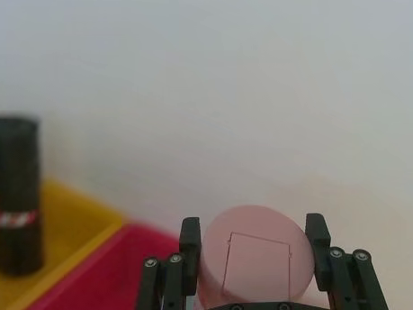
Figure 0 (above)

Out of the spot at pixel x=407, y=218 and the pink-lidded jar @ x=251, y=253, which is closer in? The pink-lidded jar @ x=251, y=253
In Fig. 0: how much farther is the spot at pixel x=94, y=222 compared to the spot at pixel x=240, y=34 0.124 m
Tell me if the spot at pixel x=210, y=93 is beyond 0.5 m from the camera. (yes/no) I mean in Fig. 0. No
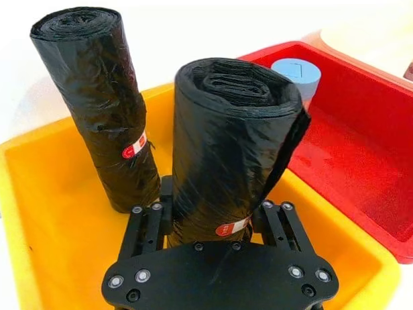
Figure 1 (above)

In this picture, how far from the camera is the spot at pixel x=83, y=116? 0.160 m
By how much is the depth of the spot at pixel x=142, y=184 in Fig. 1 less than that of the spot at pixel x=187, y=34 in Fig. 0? 0.061 m
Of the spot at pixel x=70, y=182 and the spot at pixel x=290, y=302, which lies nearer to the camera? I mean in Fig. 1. The spot at pixel x=290, y=302
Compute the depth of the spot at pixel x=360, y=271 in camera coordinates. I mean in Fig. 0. 0.129 m
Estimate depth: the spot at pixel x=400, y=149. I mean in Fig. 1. 0.289 m
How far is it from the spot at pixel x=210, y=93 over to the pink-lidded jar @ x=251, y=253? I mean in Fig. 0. 0.178 m
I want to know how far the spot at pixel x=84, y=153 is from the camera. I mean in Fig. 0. 0.391 m
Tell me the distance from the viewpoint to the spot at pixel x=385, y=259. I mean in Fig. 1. 0.149 m
